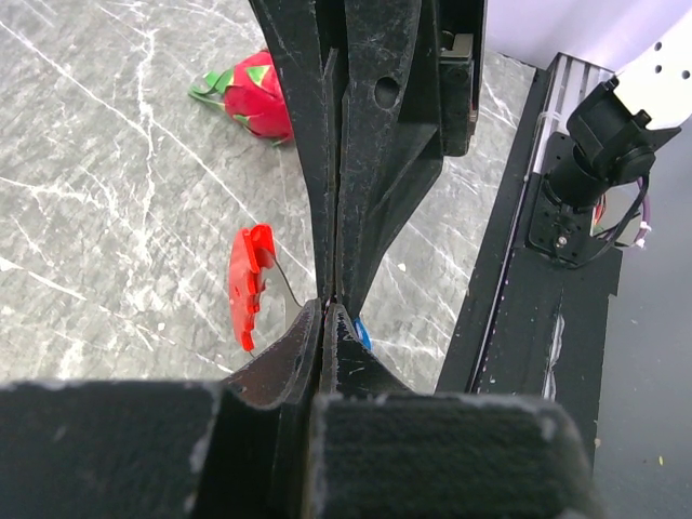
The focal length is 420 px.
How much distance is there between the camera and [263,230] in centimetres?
19.2

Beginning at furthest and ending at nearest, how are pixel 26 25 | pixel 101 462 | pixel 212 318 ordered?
pixel 26 25 > pixel 212 318 > pixel 101 462

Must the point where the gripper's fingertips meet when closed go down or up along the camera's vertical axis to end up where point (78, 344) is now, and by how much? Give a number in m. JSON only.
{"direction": "down", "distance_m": 0.055}

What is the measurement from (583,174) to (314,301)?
0.436 metres

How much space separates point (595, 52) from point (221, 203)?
0.617 m

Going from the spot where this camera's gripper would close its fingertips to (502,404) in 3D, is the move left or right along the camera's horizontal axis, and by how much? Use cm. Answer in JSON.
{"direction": "right", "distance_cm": 1.8}

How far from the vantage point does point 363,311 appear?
42.2cm

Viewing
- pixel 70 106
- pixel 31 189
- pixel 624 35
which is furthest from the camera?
pixel 624 35

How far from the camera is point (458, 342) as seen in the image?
1.389ft

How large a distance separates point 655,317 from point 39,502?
56.5cm

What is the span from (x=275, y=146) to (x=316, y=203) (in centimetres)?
39.2

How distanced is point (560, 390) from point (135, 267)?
43.0 cm

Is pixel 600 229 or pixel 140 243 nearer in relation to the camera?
pixel 140 243

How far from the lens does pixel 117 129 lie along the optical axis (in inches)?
19.19

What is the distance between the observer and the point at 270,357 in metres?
0.095

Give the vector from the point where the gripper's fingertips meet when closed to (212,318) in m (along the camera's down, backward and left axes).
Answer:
(0.035, -0.250, 0.119)

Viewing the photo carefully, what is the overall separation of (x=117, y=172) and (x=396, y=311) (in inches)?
13.28

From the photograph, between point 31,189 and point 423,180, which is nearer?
point 423,180

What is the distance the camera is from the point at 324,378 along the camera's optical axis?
84mm

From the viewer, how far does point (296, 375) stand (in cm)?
8.4

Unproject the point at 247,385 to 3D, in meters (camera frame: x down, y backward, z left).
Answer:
(0.023, -0.078, 0.018)

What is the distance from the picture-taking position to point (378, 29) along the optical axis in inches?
4.39

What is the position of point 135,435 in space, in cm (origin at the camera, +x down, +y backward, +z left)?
(1.3, -3.2, 1.6)

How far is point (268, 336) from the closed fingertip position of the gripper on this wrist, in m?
0.262

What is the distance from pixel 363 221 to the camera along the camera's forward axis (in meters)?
0.139

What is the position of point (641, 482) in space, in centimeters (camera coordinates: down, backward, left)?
(19.8, -37.6, -26.7)

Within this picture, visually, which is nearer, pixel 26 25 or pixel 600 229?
pixel 600 229
